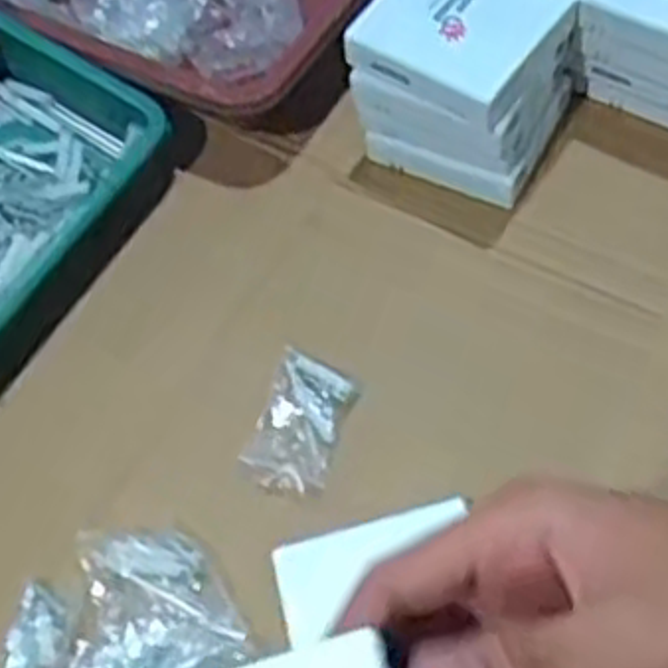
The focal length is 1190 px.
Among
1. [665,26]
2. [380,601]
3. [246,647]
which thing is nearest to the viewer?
[380,601]

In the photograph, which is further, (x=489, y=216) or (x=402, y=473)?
(x=489, y=216)

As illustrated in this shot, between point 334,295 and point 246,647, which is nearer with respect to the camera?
point 246,647

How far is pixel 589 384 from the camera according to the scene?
1.836 feet

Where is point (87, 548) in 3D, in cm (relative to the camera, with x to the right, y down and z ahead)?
(-10.3, 9.0, 52.7)

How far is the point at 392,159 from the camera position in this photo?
623mm

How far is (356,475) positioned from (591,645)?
0.25m

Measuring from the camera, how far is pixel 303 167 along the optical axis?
2.058 ft

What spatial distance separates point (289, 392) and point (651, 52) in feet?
0.81

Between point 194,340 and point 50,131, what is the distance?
0.500ft

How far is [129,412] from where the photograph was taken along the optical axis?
568 mm

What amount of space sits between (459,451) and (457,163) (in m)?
0.15

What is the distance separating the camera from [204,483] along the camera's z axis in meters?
0.55

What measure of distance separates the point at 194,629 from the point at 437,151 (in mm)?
257

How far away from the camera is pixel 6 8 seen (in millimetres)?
630

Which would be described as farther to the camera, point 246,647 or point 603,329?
point 603,329

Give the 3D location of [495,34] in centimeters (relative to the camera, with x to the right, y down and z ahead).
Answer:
(7.8, -14.5, 56.2)

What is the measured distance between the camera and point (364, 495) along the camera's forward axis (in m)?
0.54

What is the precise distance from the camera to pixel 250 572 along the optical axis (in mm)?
523

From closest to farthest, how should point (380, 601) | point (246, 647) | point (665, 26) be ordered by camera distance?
1. point (380, 601)
2. point (246, 647)
3. point (665, 26)

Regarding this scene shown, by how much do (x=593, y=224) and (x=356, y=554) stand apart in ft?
0.69

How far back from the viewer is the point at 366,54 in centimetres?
57.1

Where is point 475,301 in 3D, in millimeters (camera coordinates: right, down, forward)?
(69, -16, 580)
